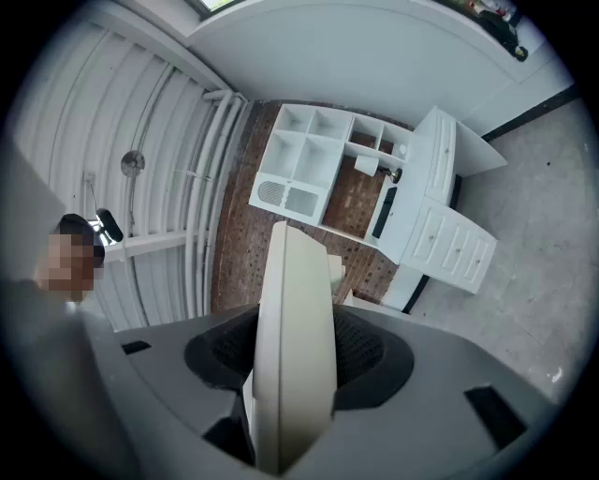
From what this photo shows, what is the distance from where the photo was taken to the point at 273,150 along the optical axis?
3.881ft

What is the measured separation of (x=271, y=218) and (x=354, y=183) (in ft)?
3.005

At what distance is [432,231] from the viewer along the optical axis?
0.589m

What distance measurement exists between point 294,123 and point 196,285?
2291 mm

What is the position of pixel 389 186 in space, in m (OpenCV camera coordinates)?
(0.773, -0.450, 1.068)

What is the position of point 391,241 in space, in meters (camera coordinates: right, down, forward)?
(0.586, 0.020, 0.819)

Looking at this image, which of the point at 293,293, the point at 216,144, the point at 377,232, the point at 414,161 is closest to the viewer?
the point at 293,293

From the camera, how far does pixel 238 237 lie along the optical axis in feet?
5.417

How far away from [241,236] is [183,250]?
88.6cm

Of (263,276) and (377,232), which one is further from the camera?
(263,276)

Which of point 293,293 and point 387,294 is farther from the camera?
point 387,294

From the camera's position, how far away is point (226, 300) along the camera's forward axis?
1.852 metres

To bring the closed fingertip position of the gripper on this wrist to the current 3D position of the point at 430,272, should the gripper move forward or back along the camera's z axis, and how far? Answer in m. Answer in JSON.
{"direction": "forward", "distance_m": 0.512}

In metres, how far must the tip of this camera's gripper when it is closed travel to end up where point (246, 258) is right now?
1.691

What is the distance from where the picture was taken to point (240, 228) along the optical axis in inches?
64.15

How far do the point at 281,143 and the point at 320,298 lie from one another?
1511mm

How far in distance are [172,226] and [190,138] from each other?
108.0 centimetres

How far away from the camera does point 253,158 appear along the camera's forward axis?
1.477 m

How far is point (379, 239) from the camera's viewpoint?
1.041 meters

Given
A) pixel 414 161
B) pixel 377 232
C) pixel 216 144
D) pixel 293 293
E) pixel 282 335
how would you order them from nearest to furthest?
pixel 282 335
pixel 293 293
pixel 414 161
pixel 377 232
pixel 216 144

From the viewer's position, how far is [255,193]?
1172 mm

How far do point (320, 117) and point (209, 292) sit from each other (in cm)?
257.5

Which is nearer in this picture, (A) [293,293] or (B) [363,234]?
(A) [293,293]

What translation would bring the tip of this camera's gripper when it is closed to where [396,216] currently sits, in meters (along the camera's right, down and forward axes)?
(0.667, -0.205, 0.756)

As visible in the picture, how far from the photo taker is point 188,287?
4.767 ft

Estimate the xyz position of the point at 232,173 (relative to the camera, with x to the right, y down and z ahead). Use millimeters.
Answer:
(-829, -790, 1564)

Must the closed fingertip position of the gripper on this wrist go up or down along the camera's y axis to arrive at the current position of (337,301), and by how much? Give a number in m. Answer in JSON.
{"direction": "down", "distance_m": 0.637}
